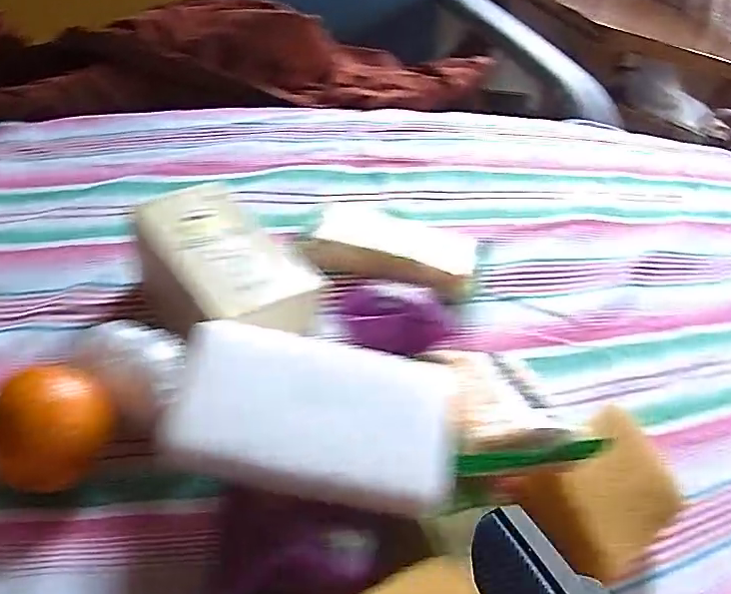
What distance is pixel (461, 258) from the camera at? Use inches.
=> I'd estimate 14.0 inches.
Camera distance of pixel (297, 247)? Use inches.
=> The depth is 14.3 inches.
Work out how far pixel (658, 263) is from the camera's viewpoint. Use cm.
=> I'd say 42.6 centimetres.
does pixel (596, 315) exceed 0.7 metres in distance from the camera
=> no
